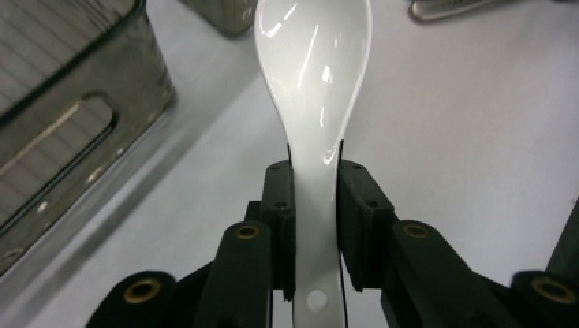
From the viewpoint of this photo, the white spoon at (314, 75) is 87 mm away.
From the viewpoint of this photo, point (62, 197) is 134 mm away.
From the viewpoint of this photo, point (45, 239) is 145 mm away.
